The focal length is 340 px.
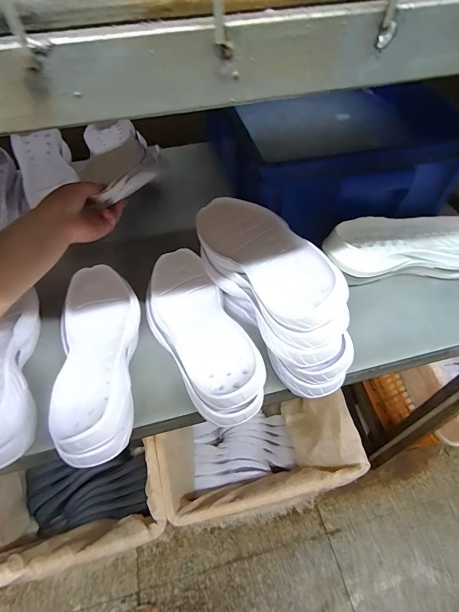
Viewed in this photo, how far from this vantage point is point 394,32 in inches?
5.48

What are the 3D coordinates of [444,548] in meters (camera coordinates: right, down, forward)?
(0.689, 0.777, 1.096)

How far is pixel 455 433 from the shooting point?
909mm

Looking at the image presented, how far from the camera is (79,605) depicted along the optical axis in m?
1.021

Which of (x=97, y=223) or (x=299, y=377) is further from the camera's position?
(x=97, y=223)

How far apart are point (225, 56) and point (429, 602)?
4.944 feet

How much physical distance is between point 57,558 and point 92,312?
57.3 cm

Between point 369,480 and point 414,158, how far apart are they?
1.173m

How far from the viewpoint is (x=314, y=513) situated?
45.76 inches

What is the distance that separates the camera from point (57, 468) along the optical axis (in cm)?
103.9

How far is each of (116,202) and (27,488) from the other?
3.250ft

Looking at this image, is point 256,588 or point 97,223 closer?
point 97,223

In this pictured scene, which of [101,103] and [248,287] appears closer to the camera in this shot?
[101,103]

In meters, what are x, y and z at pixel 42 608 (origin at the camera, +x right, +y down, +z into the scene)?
(-0.565, 0.912, 1.031)

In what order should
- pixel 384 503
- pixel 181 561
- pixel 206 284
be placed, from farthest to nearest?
pixel 384 503 > pixel 181 561 > pixel 206 284

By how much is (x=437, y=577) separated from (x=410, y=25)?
149.3cm

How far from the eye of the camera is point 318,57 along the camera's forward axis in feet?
0.454

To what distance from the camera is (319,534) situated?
113.4 cm

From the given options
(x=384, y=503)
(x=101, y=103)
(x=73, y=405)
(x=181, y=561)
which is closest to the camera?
(x=101, y=103)

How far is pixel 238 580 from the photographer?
1062mm

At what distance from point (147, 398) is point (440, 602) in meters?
1.259

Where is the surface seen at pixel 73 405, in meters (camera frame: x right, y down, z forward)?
(-0.177, 0.113, 0.388)

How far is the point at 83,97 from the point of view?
131mm
